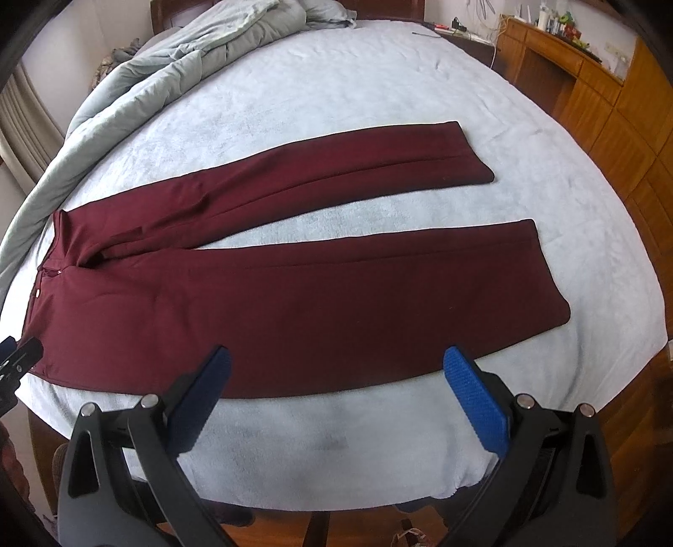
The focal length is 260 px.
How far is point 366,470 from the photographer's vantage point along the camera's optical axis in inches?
6.62

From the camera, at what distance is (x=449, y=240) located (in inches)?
9.81

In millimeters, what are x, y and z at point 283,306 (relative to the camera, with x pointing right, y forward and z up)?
(-48, 228, -25)

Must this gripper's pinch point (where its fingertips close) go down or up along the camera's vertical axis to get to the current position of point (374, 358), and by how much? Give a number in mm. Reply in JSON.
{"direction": "down", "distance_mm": 29}

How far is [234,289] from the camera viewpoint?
0.779 feet

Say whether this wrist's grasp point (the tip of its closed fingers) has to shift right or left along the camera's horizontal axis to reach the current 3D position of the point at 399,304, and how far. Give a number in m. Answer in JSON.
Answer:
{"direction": "right", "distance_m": 0.054}

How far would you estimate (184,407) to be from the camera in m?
0.067

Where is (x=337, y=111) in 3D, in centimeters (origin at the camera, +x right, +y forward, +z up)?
(0.0, 38.6, 29.2)

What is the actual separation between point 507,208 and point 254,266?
31.1 centimetres

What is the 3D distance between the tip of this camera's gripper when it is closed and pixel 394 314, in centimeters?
10.4

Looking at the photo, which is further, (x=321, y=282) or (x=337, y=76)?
(x=337, y=76)

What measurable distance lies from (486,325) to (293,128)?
1.283 ft

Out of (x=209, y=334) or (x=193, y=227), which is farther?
(x=193, y=227)

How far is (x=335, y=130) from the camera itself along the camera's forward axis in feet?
1.167

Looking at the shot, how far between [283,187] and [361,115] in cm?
21.2

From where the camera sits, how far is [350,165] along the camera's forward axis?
0.985 feet

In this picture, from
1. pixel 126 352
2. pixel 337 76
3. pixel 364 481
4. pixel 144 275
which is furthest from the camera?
pixel 337 76

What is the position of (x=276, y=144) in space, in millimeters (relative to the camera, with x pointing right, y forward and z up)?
(-92, 350, 204)

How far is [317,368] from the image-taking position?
0.672 feet

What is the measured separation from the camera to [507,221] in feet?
0.867

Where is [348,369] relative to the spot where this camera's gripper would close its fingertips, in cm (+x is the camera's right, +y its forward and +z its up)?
(0.8, 7.5, -3.7)

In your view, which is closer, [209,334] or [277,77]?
[209,334]

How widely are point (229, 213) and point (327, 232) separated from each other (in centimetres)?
12.1

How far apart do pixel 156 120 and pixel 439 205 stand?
28.92 inches

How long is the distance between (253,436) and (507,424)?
198 mm

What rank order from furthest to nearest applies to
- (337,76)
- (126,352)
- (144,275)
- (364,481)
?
1. (337,76)
2. (144,275)
3. (126,352)
4. (364,481)

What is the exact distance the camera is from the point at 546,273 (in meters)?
0.225
